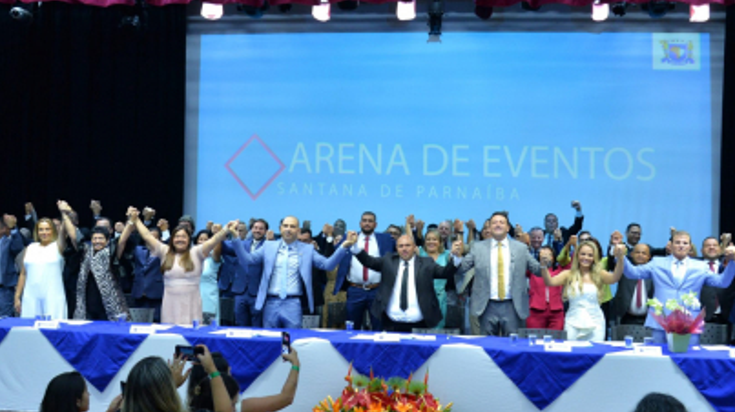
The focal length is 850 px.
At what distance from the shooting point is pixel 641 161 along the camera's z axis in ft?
27.7

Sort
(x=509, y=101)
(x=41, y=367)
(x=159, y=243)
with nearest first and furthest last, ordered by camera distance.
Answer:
(x=41, y=367), (x=159, y=243), (x=509, y=101)

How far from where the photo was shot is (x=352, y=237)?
18.8ft

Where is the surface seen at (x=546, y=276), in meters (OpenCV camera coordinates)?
(1.23, 0.48, 5.85)

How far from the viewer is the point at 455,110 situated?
28.7 ft

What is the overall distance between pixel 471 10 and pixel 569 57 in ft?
3.74

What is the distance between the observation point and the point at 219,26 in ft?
30.9

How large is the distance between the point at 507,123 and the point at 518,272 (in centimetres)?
314

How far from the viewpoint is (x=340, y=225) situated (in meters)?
8.32

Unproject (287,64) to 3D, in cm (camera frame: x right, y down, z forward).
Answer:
(-85, -150, 915)

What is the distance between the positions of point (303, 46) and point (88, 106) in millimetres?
2563

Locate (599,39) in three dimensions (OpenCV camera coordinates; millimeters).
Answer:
(2332, -1678, 8599)

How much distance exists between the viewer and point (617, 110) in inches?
334

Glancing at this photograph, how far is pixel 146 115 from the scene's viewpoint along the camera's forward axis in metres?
9.52

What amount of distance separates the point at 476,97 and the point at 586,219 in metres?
1.66

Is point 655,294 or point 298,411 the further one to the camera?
point 655,294

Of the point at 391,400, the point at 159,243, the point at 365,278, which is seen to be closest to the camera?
the point at 391,400

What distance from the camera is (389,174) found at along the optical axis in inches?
345

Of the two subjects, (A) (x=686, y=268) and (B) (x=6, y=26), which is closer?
(A) (x=686, y=268)

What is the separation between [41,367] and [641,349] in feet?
10.9

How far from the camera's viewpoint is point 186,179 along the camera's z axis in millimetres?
9433

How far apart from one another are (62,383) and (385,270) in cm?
345

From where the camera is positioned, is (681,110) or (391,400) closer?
(391,400)
